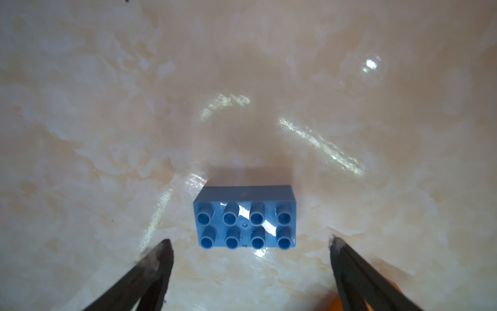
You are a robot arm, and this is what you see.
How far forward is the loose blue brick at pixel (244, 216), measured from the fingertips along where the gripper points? 14 mm
